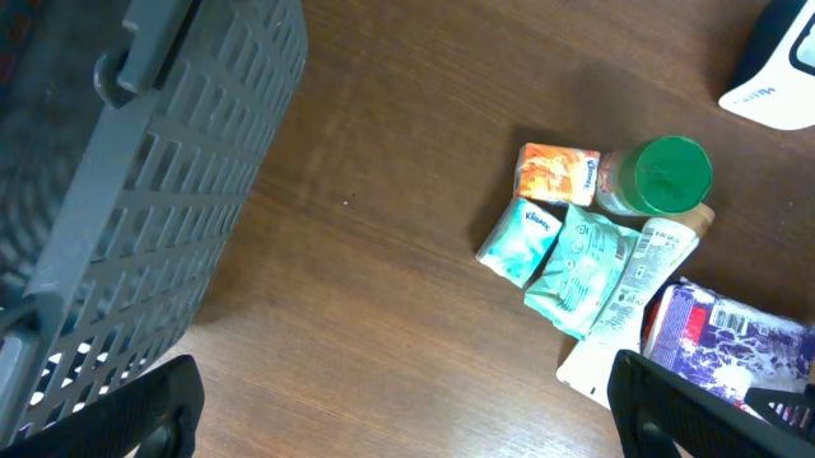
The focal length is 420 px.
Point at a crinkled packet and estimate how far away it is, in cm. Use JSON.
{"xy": [573, 288], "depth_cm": 38.2}
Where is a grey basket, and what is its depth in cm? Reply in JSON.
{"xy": [159, 173], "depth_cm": 20.7}
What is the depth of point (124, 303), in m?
0.232
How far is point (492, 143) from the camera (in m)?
0.421
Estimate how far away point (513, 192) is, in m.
0.420
